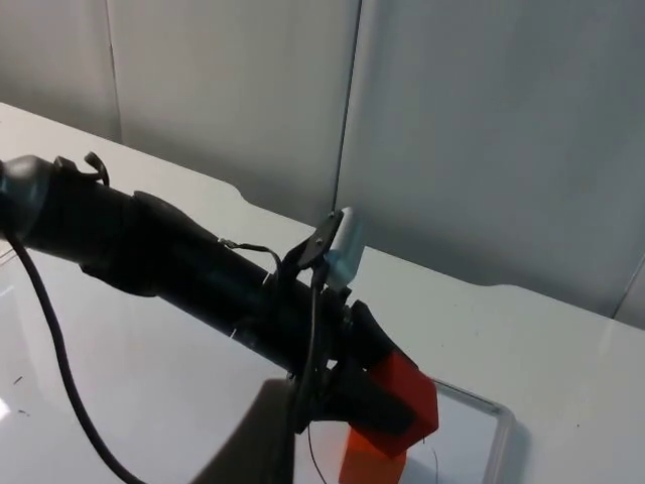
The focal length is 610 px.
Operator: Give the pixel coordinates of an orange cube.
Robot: (372, 465)
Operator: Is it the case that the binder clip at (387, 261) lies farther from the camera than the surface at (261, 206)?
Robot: Not found.
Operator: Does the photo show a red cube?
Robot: Yes.
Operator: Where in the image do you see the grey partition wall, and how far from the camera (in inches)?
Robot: (454, 121), 29.1 inches
